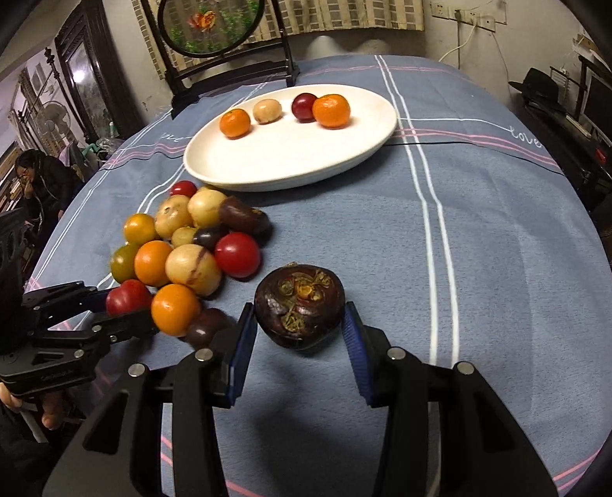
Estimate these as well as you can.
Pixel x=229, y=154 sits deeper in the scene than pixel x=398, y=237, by 117 mm.
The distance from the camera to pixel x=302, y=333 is 99 mm.
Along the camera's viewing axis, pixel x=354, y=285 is 147 mm out.
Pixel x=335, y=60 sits 519 mm from the camera.
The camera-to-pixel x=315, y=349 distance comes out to 128 mm.
